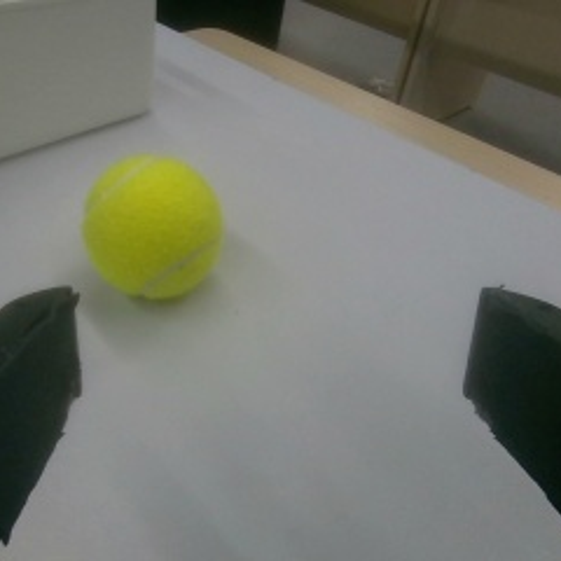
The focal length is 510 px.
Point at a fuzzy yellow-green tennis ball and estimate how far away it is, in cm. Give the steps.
Pixel: (150, 227)
Endpoints: (151, 157), (151, 298)
Apparent size = 298 - 157 = 141 px
Actual size ≈ 6.2 cm
Distance from the camera = focal length · actual size / apparent size = 510 · 6.2 / 141 = 22.4 cm
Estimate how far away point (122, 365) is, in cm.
22.7
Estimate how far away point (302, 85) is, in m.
0.514
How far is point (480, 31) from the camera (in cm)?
145.2
